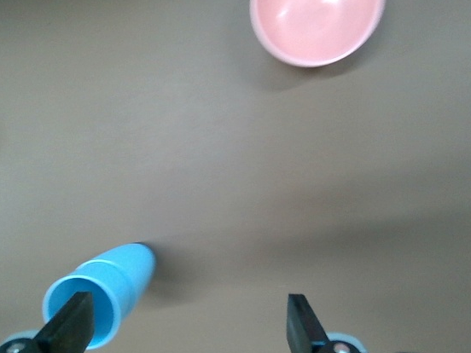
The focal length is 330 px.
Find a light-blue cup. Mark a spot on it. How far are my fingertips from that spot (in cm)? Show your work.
Where the fingertips would meet: pixel (193, 302), depth ≈ 16.4 cm
Light-blue cup: pixel (117, 276), depth ≈ 35.3 cm
Ahead = object depth - fingertip depth = 35.3 - 16.4 = 18.9 cm
Right of the fingertips ≈ -9.4 cm
Down from the fingertips ≈ 4.2 cm
Straight-line distance = √(ahead² + right² + down²) = √(18.9² + (-9.4)² + 4.2²) = 21.5 cm
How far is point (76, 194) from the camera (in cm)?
48.3
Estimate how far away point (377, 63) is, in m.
0.400
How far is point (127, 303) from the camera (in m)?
0.349
